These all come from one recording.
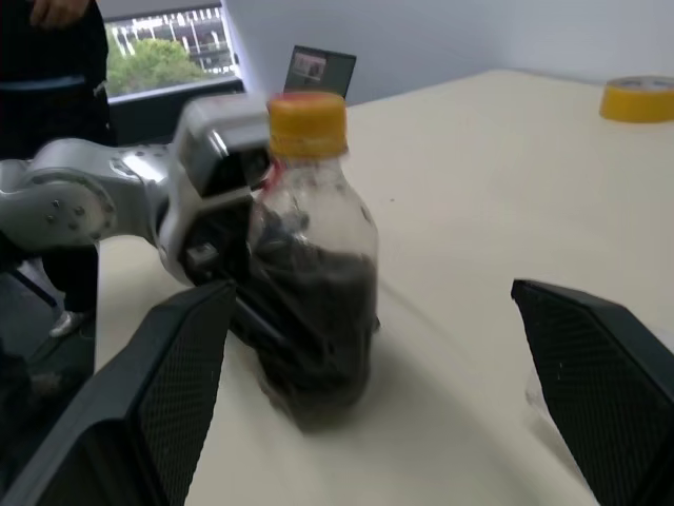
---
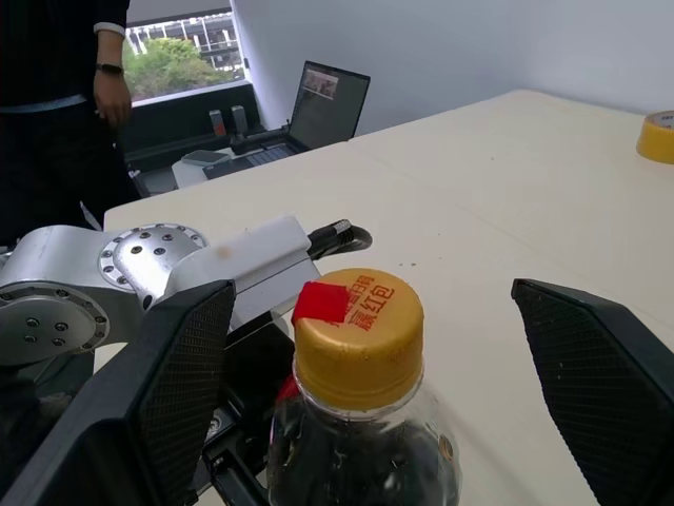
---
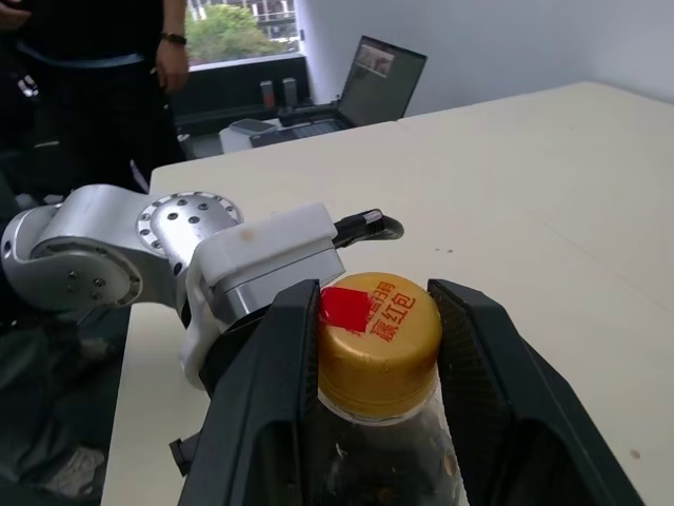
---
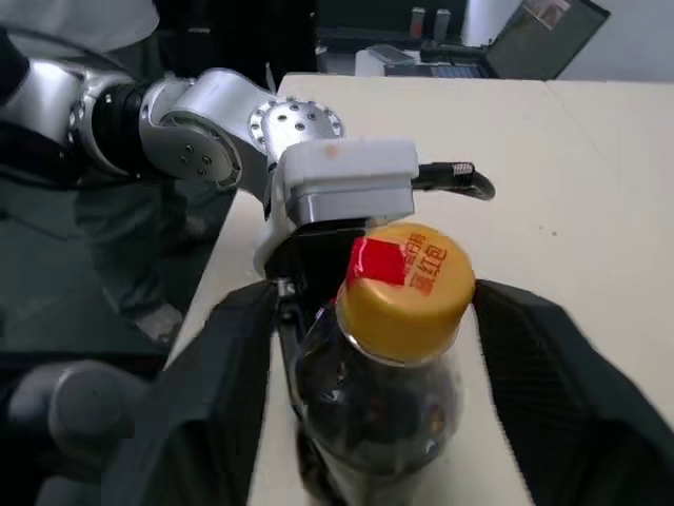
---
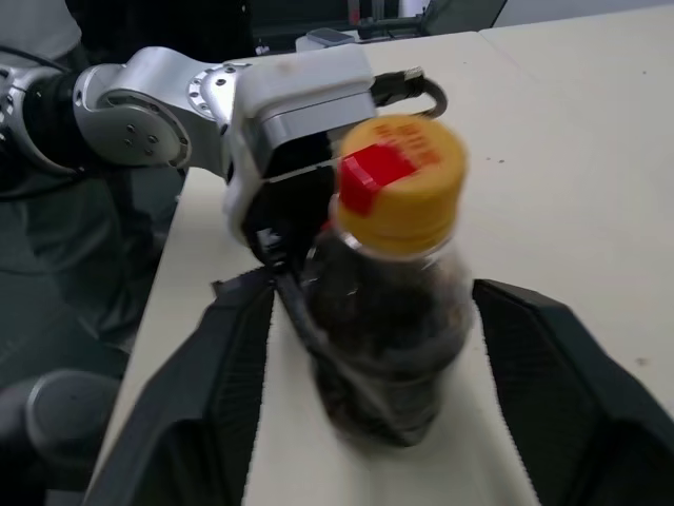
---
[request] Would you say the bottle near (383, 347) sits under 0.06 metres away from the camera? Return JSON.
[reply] {"value": false}
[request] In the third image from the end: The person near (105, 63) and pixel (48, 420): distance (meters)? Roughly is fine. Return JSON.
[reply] {"value_m": 0.75}
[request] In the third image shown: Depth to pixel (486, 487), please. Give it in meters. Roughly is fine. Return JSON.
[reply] {"value_m": 0.07}
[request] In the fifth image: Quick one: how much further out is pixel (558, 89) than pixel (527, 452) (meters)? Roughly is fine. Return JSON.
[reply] {"value_m": 0.37}
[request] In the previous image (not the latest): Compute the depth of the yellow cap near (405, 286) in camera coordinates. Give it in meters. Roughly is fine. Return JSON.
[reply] {"value_m": 0.09}
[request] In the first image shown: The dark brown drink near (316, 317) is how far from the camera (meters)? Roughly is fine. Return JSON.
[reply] {"value_m": 0.18}
